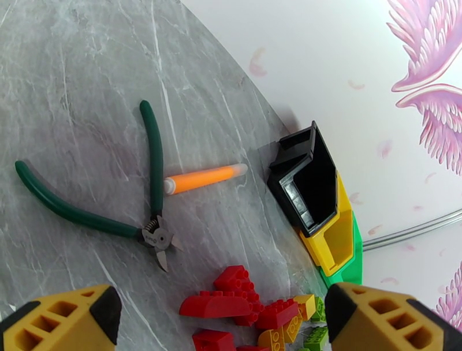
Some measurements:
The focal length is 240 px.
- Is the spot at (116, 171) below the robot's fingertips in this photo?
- No.
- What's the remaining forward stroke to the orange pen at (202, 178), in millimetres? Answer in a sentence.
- Along where the gripper points, the separation between its tips and the orange pen at (202, 178) is 159 millimetres.
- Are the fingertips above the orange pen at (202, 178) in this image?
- No.
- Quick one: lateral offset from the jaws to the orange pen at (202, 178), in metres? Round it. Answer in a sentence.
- Measured sideways from the fingers, the position of the orange pen at (202, 178) is 0.02 metres left.
